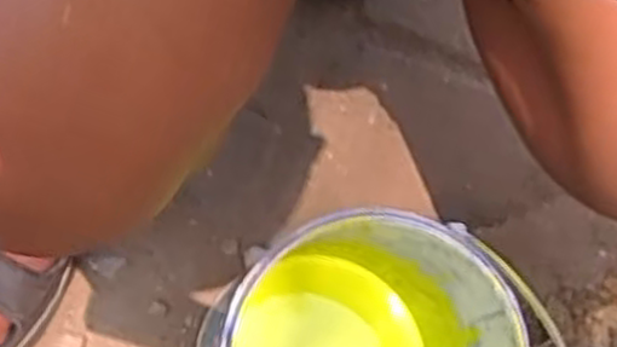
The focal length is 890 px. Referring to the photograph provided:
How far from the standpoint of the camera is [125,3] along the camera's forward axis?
213 millimetres

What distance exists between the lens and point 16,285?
0.643 m

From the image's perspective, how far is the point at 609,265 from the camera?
74.3cm

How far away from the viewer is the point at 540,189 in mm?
750

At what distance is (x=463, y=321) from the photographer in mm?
600

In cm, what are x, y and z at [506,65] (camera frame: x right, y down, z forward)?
(11.0, -6.0, 53.3)

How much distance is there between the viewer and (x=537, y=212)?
745 millimetres

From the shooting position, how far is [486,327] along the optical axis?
568 mm

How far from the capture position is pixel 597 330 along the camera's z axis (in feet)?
2.404

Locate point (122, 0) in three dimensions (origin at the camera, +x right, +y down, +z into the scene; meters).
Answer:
(-0.044, -0.041, 0.213)

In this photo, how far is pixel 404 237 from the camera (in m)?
0.570

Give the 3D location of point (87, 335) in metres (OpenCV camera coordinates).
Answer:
(-0.176, 0.128, 0.687)
